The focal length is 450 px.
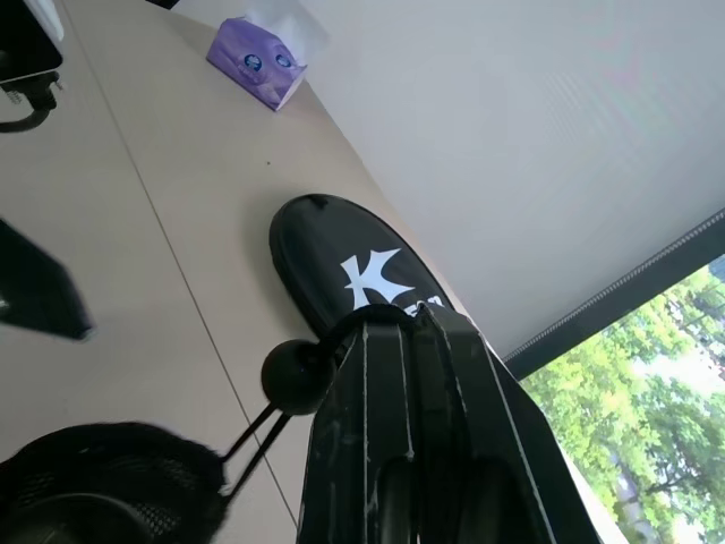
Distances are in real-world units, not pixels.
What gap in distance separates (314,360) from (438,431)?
0.044 m

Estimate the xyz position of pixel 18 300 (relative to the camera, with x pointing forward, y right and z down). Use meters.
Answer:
(0.135, -0.105, 0.010)

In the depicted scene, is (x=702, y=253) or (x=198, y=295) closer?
(x=198, y=295)

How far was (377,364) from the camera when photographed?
0.069 metres

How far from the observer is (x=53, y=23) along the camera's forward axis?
6.59 inches

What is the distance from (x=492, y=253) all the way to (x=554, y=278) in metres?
0.126

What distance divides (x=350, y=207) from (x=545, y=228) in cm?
45.1

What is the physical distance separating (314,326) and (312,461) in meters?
0.361

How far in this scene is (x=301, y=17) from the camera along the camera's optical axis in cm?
61.3

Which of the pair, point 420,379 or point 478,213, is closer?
point 420,379

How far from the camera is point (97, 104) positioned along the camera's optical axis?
427 millimetres

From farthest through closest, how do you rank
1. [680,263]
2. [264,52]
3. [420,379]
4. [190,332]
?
[680,263]
[264,52]
[190,332]
[420,379]

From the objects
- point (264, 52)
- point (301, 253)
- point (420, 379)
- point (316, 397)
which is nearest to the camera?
point (420, 379)

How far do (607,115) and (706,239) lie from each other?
27.5 centimetres

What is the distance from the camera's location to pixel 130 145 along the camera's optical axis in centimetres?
42.2

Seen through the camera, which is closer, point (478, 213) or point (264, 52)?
point (264, 52)

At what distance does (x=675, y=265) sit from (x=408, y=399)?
90.4cm

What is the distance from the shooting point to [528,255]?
842 millimetres

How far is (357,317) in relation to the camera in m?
0.094

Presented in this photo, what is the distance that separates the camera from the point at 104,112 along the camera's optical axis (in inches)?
16.82

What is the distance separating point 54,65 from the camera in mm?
168

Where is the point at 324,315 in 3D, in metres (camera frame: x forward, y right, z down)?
(0.410, -0.032, 0.042)

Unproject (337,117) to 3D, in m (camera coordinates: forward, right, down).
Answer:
(0.865, -0.043, -0.297)
